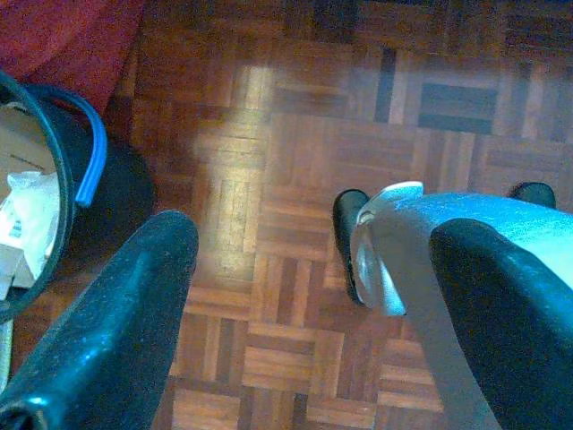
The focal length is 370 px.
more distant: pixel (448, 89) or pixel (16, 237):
Pixel (448, 89).
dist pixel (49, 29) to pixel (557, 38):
0.75 m.
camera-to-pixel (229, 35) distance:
0.62 m.
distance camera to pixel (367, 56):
0.61 m.
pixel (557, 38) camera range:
0.58 m.
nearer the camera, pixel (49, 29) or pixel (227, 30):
Pixel (49, 29).
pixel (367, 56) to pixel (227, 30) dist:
0.24 m.
